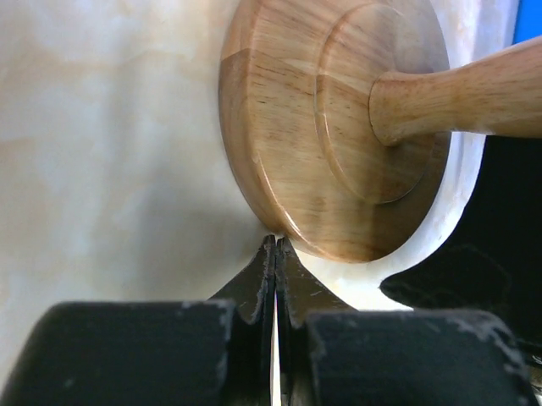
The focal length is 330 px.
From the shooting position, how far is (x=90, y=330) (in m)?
0.03

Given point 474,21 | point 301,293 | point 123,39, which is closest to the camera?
point 301,293

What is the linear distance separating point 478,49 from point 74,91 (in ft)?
0.97

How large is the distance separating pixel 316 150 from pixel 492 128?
0.07 metres

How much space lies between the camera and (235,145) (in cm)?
13.0

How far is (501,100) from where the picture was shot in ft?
0.38

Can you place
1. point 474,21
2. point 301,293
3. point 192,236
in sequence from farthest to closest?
point 474,21, point 192,236, point 301,293

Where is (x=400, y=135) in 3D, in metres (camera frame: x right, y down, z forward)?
(0.058, -0.032, 0.153)

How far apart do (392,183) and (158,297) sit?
11.9 cm

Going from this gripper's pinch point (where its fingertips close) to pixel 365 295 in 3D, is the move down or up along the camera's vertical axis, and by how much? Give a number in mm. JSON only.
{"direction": "down", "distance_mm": 37}

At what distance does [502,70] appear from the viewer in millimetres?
116

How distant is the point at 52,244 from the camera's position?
4.04 inches

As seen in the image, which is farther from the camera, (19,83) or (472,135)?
(472,135)

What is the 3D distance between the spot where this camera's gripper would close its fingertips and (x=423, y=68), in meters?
0.12

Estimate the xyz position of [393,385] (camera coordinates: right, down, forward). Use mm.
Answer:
(10, 16, 29)

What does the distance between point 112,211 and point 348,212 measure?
3.81 inches

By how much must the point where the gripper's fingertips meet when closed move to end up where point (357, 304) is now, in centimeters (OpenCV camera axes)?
(4.8, 4.1, 4.7)

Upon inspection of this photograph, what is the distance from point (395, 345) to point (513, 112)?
120 millimetres

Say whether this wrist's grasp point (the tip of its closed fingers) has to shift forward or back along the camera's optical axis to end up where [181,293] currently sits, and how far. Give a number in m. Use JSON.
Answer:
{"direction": "back", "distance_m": 0.020}

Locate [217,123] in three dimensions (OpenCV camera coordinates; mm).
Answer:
(-23, -33, 133)

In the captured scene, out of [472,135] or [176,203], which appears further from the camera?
[472,135]

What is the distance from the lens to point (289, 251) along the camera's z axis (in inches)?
4.91

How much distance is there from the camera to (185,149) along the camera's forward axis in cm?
12.6

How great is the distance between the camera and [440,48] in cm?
18.3

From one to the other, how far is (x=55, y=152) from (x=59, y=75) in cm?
2.4

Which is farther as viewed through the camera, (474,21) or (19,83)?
(474,21)

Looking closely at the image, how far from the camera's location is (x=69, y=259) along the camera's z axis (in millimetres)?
106
